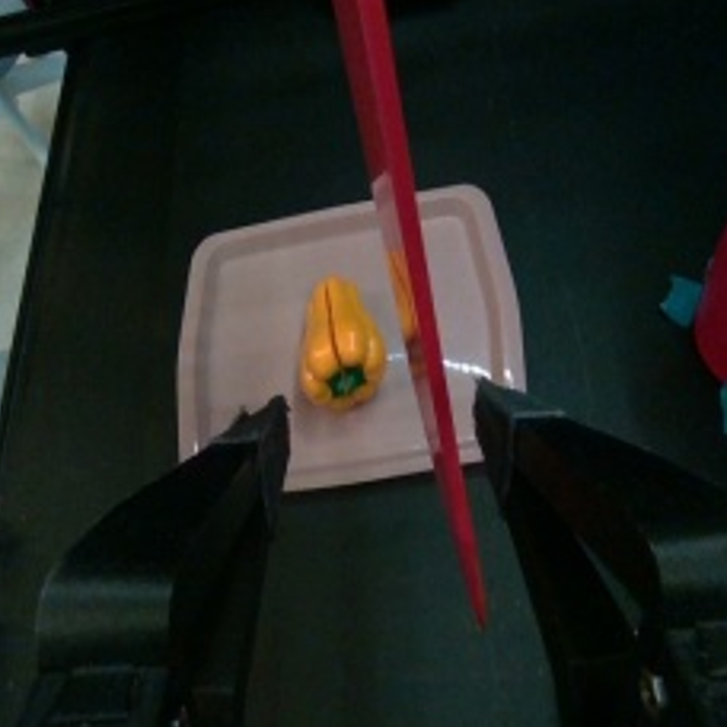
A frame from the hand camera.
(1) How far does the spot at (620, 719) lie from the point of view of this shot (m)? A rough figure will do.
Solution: 0.08 m
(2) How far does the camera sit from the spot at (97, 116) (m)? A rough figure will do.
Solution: 0.45 m
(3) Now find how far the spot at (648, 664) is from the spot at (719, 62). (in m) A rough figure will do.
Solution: 0.44 m
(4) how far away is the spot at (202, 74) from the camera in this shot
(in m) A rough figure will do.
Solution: 0.45 m
